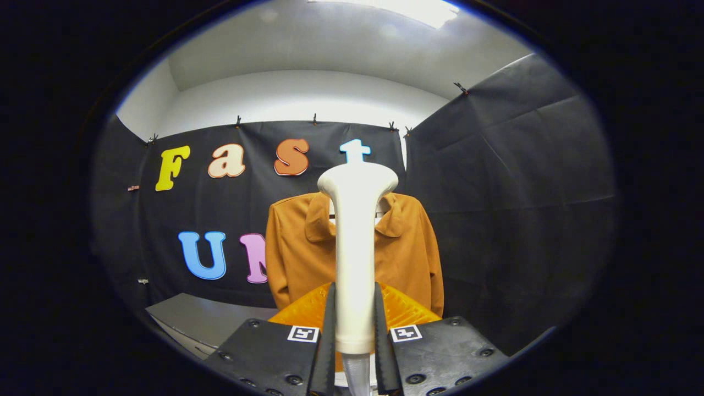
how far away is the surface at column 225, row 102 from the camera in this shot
84.7cm
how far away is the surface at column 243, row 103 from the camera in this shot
89.8cm
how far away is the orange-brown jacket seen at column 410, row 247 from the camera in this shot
41.7cm
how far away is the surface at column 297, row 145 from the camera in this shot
96.7cm
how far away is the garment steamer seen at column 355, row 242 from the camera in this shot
13.1cm
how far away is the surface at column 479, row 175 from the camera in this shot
64.1cm
